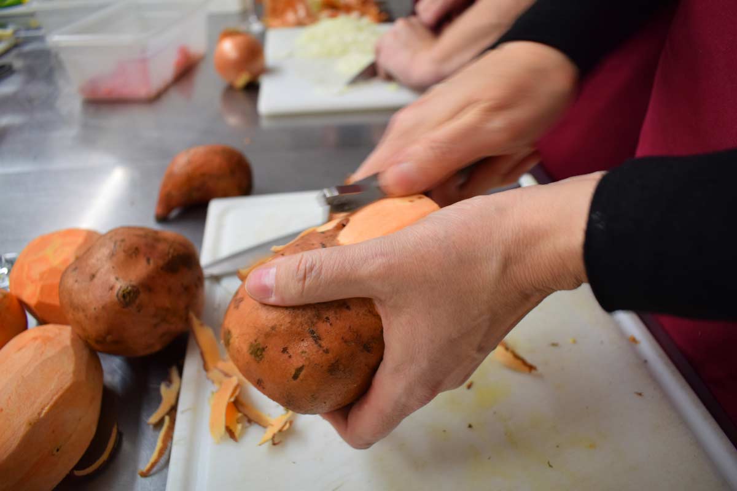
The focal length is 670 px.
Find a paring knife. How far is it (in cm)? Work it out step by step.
Position in the image: (325, 200)
Edges: (205, 277), (377, 181)
Size in the image = √((377 − 205)² + (277 − 181)²) = 197 px
Physical size ≈ 12.8 cm
Distance from the camera = focal length × physical size / size in the image = 670 × 12.8 / 197 = 43.5 cm
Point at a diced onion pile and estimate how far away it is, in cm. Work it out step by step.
Position in the image: (338, 38)
Edges: (295, 43), (380, 34)
Size in the image = √((380 − 295)² + (43 − 34)²) = 85 px
Physical size ≈ 12.3 cm
Distance from the camera = focal length × physical size / size in the image = 670 × 12.3 / 85 = 97.0 cm
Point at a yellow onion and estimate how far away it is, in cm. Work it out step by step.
Position in the image: (239, 58)
Edges: (229, 29), (247, 83)
Size in the image = √((247 − 229)² + (83 − 29)²) = 57 px
Physical size ≈ 7.2 cm
Distance from the camera = focal length × physical size / size in the image = 670 × 7.2 / 57 = 84.6 cm
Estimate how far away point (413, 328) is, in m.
0.351
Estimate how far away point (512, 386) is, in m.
0.464
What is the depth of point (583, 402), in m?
0.454
